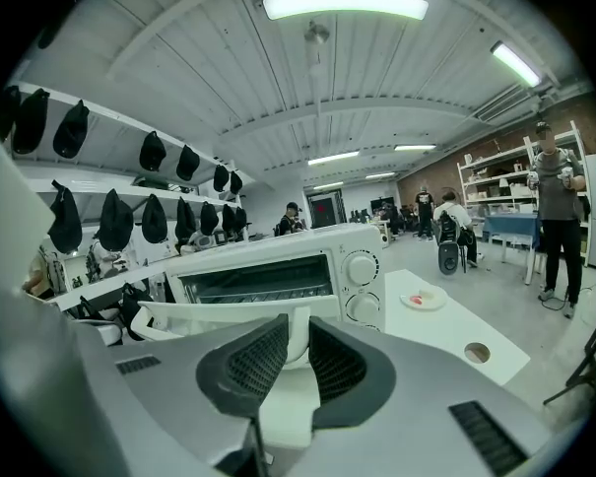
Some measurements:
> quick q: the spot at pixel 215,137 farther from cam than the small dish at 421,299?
yes
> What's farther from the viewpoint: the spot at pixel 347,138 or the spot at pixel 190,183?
spot at pixel 347,138
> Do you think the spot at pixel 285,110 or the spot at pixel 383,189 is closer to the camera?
spot at pixel 285,110
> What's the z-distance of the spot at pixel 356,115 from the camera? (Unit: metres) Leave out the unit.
2.2
